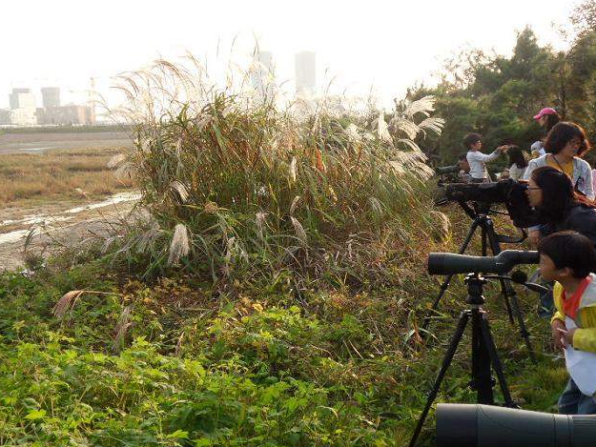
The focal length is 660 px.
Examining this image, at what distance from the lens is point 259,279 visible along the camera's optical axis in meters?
5.37

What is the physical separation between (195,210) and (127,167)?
841mm

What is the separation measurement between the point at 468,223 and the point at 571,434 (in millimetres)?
6894

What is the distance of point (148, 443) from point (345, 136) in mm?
4697

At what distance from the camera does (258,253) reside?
18.3 ft

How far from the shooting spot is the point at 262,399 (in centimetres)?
326

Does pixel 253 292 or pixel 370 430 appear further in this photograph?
pixel 253 292

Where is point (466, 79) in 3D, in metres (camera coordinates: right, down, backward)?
(3.41, -2.90, -13.25)

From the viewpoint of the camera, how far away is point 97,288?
5.38 metres

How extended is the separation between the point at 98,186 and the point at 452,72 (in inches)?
314

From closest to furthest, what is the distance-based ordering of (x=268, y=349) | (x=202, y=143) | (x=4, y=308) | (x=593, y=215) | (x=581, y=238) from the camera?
(x=581, y=238) < (x=593, y=215) < (x=268, y=349) < (x=4, y=308) < (x=202, y=143)

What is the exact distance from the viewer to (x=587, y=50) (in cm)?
976

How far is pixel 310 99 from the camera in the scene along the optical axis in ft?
23.1

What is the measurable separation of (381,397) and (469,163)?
4.73 metres

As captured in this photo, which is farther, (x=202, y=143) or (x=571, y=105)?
(x=571, y=105)

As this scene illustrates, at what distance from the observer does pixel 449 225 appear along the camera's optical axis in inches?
271

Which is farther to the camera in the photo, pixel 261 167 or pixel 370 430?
pixel 261 167

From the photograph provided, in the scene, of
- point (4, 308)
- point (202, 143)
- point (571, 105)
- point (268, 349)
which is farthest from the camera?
point (571, 105)

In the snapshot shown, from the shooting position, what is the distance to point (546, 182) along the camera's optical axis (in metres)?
3.42

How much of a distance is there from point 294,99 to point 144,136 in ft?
5.20

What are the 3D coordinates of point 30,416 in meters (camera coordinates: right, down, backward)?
(-1.05, 0.76, -2.61)

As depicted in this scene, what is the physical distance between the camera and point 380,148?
701 cm

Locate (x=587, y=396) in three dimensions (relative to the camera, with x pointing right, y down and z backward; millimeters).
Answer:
(1233, 738, -2758)
